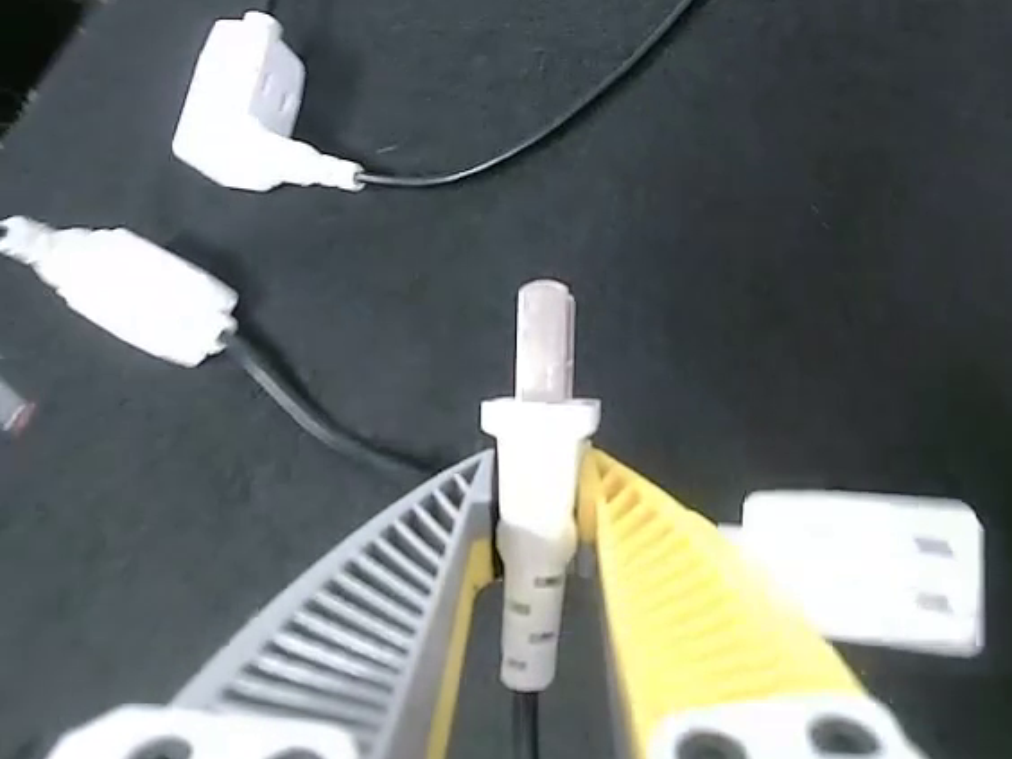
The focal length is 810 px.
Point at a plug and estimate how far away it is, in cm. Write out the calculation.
Location: (244, 94)
Edges: (187, 162), (301, 97)
Apparent size = sqrt((301 - 187)^2 + (162 - 97)^2) = 131 px
Real size ≈ 4.1 cm
Depth = focal length * real size / apparent size = 810 * 4.1 / 131 = 25.4 cm
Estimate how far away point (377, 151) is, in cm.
26.2
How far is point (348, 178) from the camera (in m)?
0.252
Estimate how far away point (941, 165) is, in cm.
21.2
